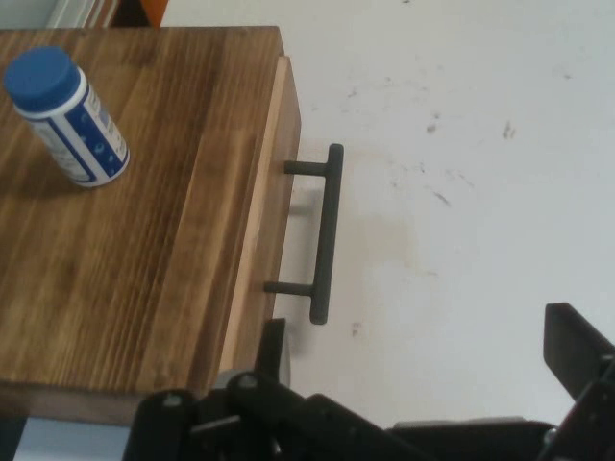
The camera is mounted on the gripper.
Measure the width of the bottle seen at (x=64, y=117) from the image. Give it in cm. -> 5.0 cm
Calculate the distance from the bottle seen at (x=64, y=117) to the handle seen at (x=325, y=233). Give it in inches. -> 9.0 in
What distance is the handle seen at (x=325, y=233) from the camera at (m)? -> 0.517 m
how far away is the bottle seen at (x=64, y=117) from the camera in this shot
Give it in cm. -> 40.9 cm
